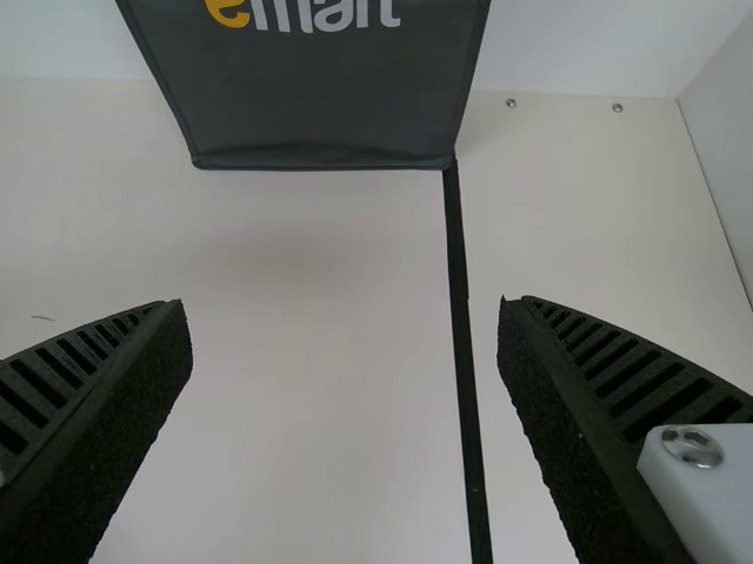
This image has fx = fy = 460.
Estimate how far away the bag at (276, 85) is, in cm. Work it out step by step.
True size ≈ 28.9 cm
Edges: (159, 85), (470, 85)
Apparent size = 470 - 159 = 311 px
Depth = focal length × true size / apparent size = 460 × 28.9 / 311 = 42.7 cm
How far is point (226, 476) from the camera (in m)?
0.390
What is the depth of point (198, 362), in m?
0.430
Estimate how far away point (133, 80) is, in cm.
58.0
